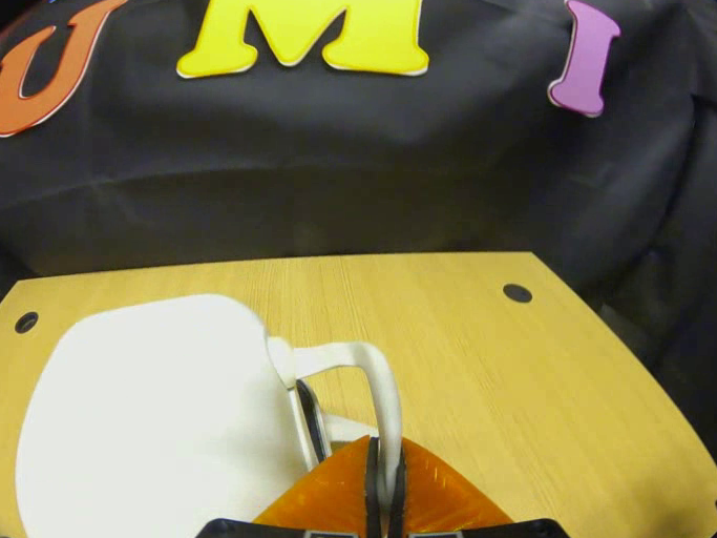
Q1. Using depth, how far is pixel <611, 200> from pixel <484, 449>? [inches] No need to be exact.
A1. 23 in

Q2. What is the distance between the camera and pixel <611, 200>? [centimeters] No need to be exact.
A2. 51 cm

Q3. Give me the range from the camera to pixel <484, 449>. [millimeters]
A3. 265 mm

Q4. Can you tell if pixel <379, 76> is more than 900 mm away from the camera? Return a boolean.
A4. false

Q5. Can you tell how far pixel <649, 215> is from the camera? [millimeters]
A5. 501 mm

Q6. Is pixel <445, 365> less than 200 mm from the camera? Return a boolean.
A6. false

